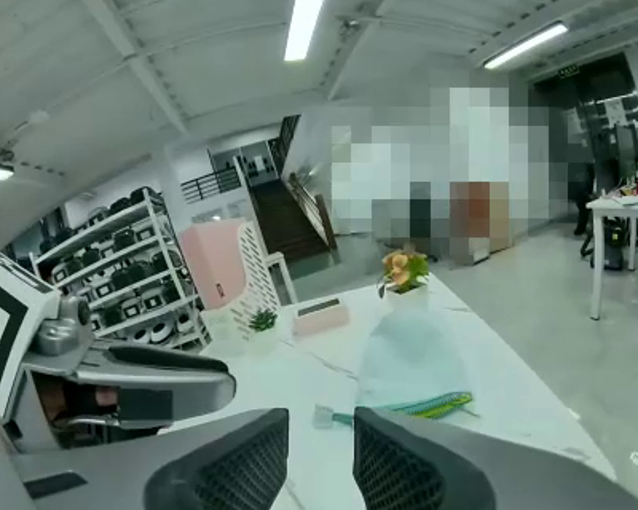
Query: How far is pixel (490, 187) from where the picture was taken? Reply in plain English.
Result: Pixel (490, 187) appears at a camera distance of 272.0 centimeters.
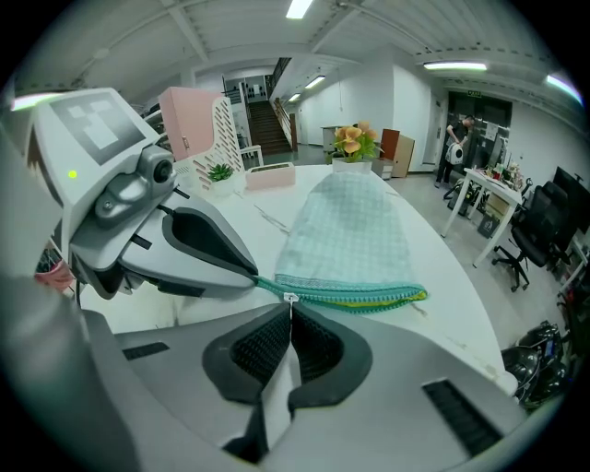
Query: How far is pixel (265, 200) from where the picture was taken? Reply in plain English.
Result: Pixel (265, 200) appears at a camera distance of 31.1 centimeters.
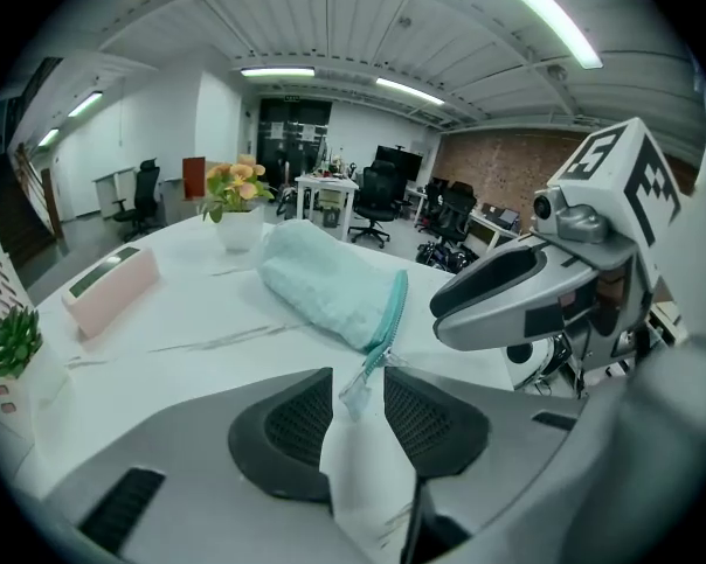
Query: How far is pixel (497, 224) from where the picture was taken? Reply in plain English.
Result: Pixel (497, 224) appears at a camera distance of 208.9 centimeters.
